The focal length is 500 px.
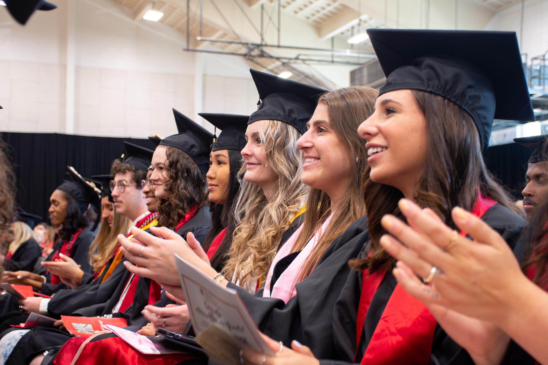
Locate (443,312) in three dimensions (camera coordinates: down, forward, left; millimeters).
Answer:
(275, 1045, -358)

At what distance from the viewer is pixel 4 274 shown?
4.62 metres

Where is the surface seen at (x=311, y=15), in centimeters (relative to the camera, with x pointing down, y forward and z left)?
(-419, 1265, -96)

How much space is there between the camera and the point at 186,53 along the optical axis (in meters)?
13.5

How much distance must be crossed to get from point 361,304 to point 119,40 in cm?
1271

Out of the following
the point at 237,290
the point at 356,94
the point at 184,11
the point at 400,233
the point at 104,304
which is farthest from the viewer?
the point at 184,11

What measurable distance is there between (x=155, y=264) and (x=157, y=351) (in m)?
0.33

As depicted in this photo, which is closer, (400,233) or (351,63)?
(400,233)

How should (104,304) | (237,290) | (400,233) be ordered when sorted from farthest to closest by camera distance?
(104,304) → (237,290) → (400,233)

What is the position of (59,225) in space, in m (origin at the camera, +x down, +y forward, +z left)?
(0.57, 6.62, 2.80)

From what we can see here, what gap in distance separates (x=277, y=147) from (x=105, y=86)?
1097 centimetres

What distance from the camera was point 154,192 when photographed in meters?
3.87

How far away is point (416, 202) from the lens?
152cm

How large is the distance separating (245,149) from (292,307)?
127 centimetres

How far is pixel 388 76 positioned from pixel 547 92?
8.22 meters

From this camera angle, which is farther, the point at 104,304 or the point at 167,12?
the point at 167,12

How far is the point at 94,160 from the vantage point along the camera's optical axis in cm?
1273

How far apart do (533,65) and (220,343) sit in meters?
10.4

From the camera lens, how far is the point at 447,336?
128cm

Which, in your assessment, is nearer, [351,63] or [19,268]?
[19,268]

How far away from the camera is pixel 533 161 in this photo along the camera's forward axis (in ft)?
8.35

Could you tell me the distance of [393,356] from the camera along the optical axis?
131 cm

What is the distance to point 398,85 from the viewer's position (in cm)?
163
